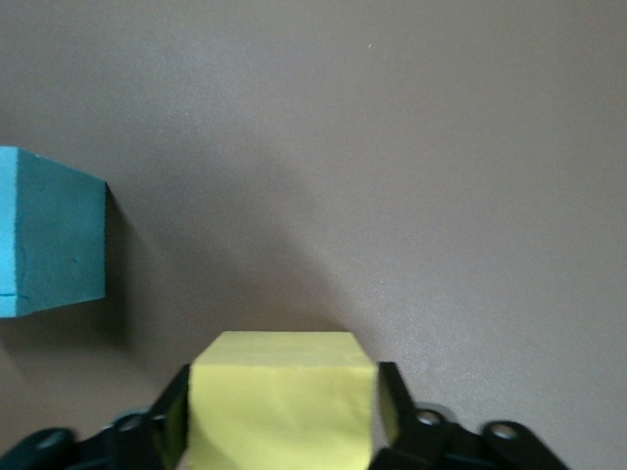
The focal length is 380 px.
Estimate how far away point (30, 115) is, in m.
0.189
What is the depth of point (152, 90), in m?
0.192
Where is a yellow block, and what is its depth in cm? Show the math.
Location: (281, 400)
Edges: (189, 400), (372, 400)
Size in the image = 372 − 189 = 183 px
Actual size ≈ 5.8 cm
Distance = focal length × actual size ÷ size in the image = 380 × 5.8 ÷ 183 = 12.0 cm
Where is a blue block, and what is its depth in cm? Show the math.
Location: (51, 203)
Edges: (52, 162), (52, 306)
Size in the image = 306 − 162 = 144 px
Actual size ≈ 5.7 cm
Distance = focal length × actual size ÷ size in the image = 380 × 5.7 ÷ 144 = 15.0 cm
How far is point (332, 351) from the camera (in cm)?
14.3
